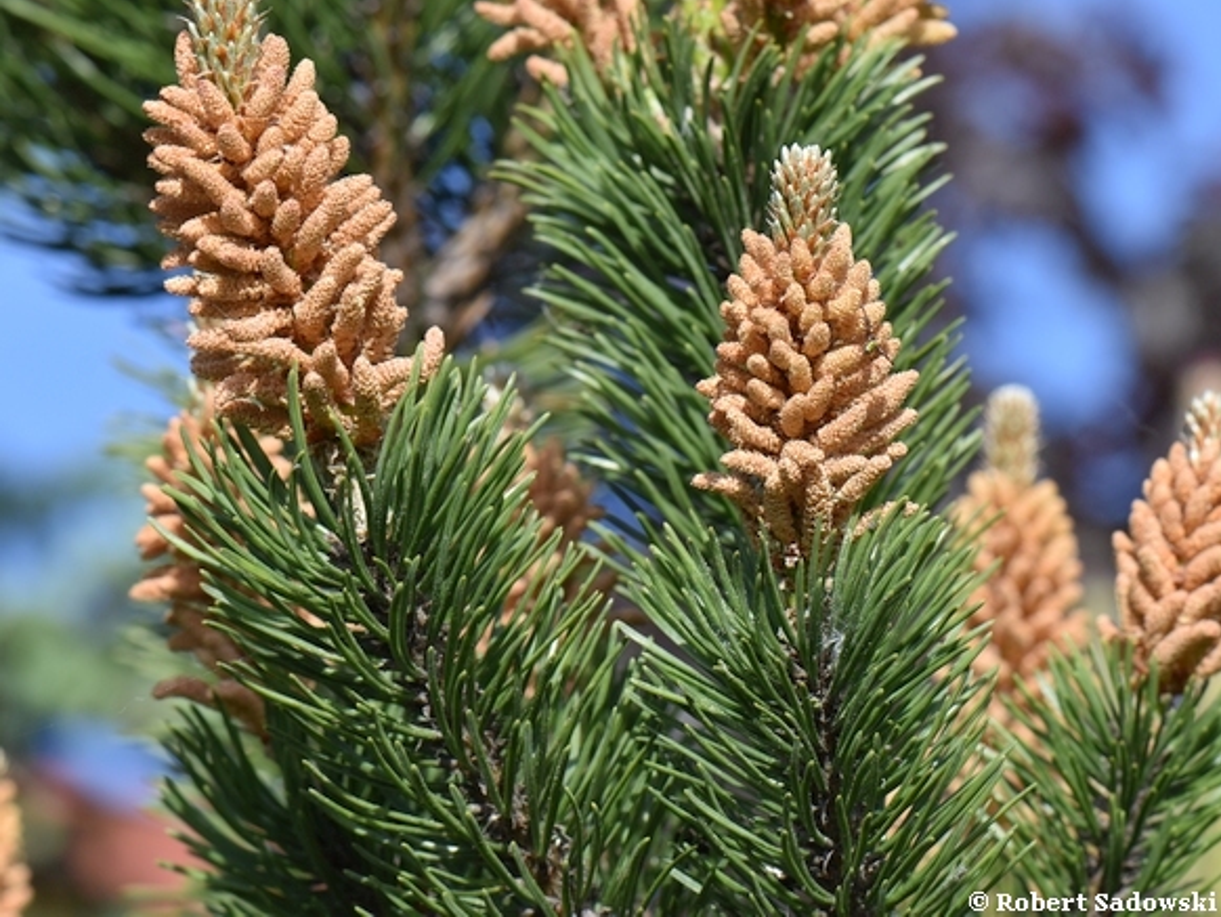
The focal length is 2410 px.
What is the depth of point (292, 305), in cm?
29.9
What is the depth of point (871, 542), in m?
0.310
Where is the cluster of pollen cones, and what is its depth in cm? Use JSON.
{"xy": [280, 252], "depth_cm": 29.5}
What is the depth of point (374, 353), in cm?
30.6
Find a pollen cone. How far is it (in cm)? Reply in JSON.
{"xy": [806, 366], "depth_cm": 29.8}
